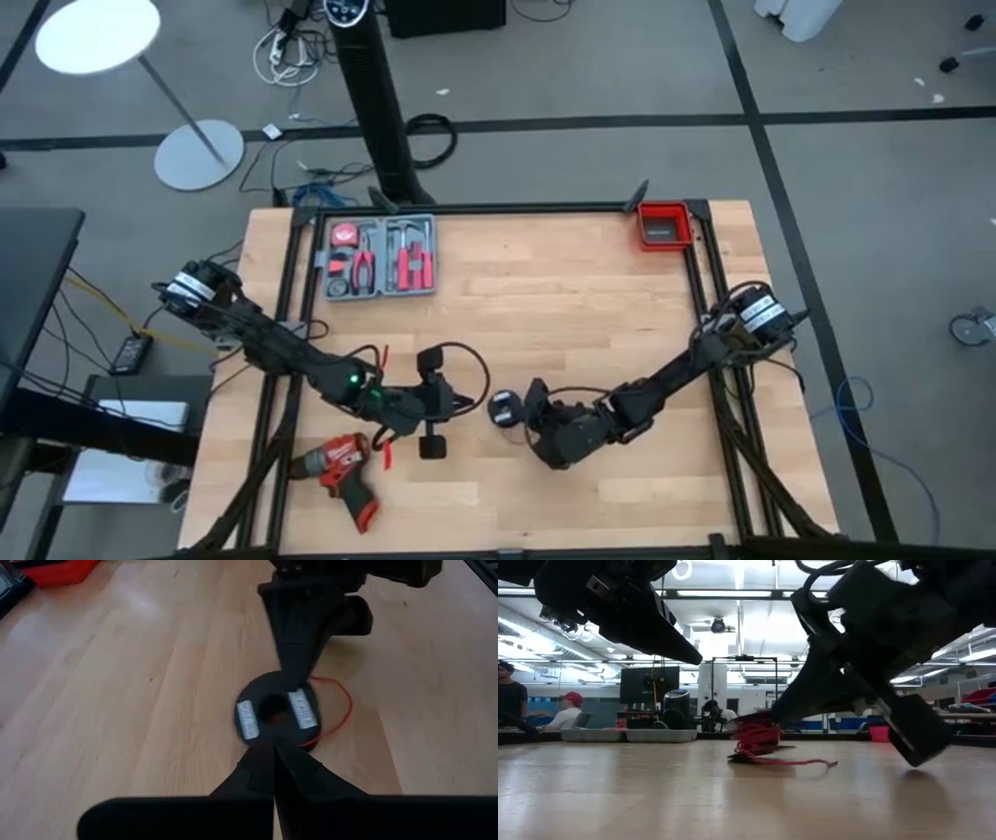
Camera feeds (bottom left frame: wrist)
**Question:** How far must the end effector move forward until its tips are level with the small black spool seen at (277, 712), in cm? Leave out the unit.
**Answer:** 9.6

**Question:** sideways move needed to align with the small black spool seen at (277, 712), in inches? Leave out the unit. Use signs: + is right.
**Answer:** +0.5

